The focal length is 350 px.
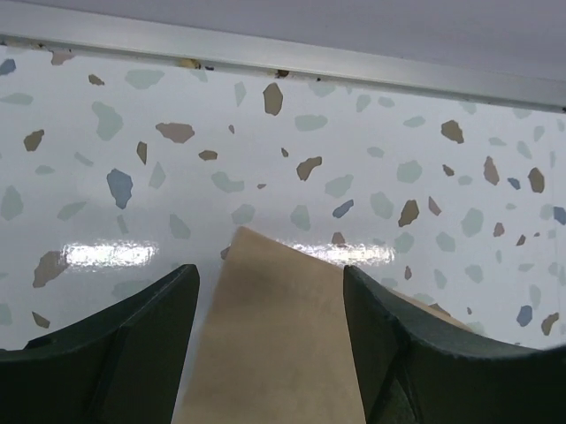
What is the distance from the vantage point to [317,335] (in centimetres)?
20.4

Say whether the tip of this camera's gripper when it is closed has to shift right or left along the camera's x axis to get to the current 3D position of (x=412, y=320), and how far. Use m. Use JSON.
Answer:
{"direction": "right", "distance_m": 0.039}

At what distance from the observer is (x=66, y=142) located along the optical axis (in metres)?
0.183

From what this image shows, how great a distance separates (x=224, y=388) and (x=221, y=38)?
0.208m

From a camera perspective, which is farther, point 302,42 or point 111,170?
point 302,42

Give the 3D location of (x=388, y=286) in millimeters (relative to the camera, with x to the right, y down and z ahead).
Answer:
(63, 45, 217)

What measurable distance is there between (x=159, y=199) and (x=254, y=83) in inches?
3.51

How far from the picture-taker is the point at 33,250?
0.574ft

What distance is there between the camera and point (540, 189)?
252 millimetres

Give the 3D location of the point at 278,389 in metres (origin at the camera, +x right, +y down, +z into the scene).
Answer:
(-0.006, 0.100, 0.196)

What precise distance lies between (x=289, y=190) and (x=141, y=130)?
9.0 centimetres

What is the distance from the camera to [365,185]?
220mm

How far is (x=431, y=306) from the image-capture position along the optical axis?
8.77 inches

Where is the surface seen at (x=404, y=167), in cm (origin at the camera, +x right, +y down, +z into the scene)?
(7.7, -3.1, 22.7)

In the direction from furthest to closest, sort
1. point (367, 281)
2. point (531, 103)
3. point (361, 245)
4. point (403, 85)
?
point (531, 103), point (403, 85), point (361, 245), point (367, 281)

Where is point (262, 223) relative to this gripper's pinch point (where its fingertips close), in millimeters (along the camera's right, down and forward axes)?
(-7, -19, 54)

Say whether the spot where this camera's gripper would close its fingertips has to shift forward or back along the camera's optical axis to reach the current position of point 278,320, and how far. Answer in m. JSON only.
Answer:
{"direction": "forward", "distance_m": 0.051}

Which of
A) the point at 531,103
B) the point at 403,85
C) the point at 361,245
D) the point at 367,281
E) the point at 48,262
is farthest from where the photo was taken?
the point at 531,103

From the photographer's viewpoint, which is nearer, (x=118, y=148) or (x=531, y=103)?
(x=118, y=148)

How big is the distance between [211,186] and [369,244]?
0.336ft

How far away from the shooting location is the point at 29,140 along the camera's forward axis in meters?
0.179

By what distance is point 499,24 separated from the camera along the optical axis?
8.63 inches

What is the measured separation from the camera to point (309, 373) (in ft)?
0.659

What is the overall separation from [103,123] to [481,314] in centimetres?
26.4

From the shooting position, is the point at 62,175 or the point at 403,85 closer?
the point at 62,175

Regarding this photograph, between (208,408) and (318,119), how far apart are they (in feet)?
0.590

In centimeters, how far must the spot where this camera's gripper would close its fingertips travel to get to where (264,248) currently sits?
5.4
